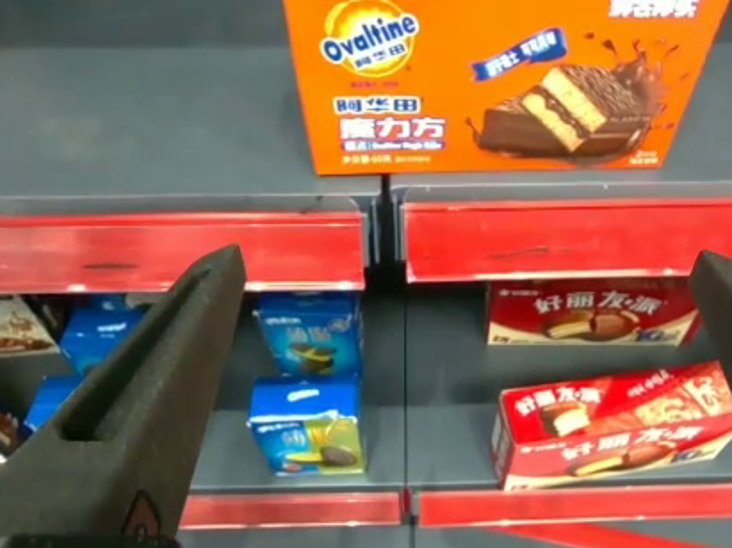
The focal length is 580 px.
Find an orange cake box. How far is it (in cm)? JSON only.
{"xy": [513, 63], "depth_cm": 25.5}
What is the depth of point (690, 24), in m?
0.24
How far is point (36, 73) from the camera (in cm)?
35.4
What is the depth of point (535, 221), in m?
0.29
